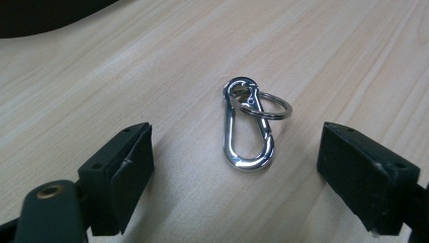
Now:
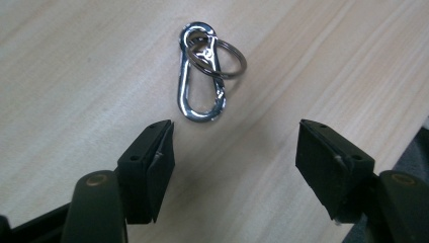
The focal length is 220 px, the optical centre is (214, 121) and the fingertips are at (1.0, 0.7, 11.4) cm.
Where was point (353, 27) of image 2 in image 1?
[398, 72]
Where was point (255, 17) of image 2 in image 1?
[293, 72]
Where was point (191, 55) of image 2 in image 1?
[235, 102]
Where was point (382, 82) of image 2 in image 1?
out of view
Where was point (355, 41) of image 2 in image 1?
[405, 83]
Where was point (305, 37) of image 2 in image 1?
[347, 84]
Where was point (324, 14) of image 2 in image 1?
[361, 63]
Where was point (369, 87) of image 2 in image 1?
out of view
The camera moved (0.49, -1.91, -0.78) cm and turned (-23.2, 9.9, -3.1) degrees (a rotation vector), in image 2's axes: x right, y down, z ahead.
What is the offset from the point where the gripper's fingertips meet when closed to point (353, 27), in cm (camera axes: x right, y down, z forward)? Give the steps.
Same point in image 1: (398, 72)
Lens distortion: small
With the camera's turn undone = (398, 72) rotated by (23.2, -9.9, 3.1) degrees = (370, -12)
Parallax in y = -12 - 27 = -39 px
Pixels from centre = -12 - 121 = -133 px
Depth = (focal length * move down - pixels from centre * move ahead) / parallax = (220 * (-1.91) - (-133) * (-0.78)) / (-39) = (-420.2 - 103.74) / (-39) = -523.94 / (-39) = 13.4 cm
Right of the camera = (x - centre x) * depth / focal length = (353 - 214) * 13.4 / 220 = 8.5 cm
Down from the camera = (y - centre y) * depth / focal length = (27 - 121) * 13.4 / 220 = -5.7 cm
Offset = (right, down, depth) - fingertips = (8.5, -5.7, 13.4) - (1.0, 0.7, 11.4) = (7.5, -6.4, 2.0) cm
If I closed now, would that point be between the fingertips? no
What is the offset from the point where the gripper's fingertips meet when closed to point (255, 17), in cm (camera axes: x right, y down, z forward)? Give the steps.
Same point in image 1: (293, 72)
Lens distortion: small
With the camera's turn undone = (293, 72) rotated by (23.2, -9.9, 3.1) degrees = (268, -27)
Parallax in y = -27 - 17 = -44 px
Pixels from centre = -27 - 121 = -148 px
Depth = (focal length * move down - pixels from centre * move ahead) / parallax = (220 * (-1.91) - (-148) * (-0.78)) / (-44) = (-420.2 - 115.44) / (-44) = -535.64 / (-44) = 12.2 cm
Right of the camera = (x - centre x) * depth / focal length = (255 - 214) * 12.2 / 220 = 2.3 cm
Down from the camera = (y - centre y) * depth / focal length = (17 - 121) * 12.2 / 220 = -5.8 cm
Offset = (right, down, depth) - fingertips = (2.3, -5.8, 12.2) - (1.0, 0.7, 11.4) = (1.3, -6.5, 0.8) cm
If I closed now, would that point be between the fingertips? no
